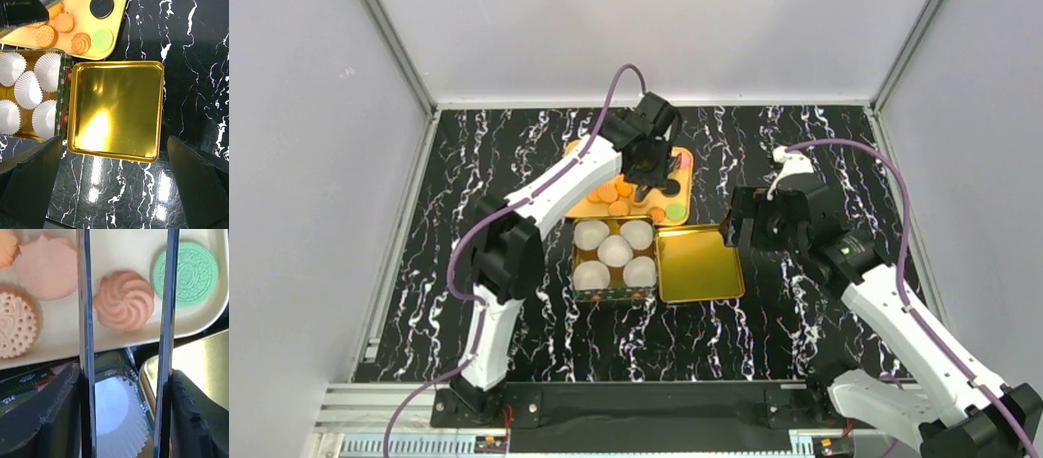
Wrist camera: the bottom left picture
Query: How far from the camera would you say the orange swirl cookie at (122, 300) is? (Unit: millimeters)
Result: 246 mm
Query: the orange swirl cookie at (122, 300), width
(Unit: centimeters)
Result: 4.0 cm
